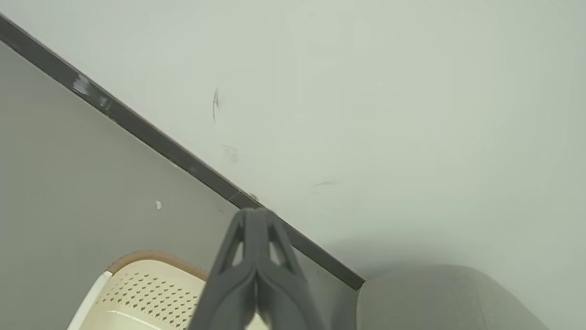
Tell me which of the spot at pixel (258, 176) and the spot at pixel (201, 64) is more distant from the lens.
the spot at pixel (258, 176)
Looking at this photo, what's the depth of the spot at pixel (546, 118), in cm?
53.4 cm
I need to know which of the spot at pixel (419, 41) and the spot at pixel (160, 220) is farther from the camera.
the spot at pixel (160, 220)
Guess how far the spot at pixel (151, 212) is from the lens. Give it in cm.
58.5 cm
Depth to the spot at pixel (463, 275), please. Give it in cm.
60.6 cm
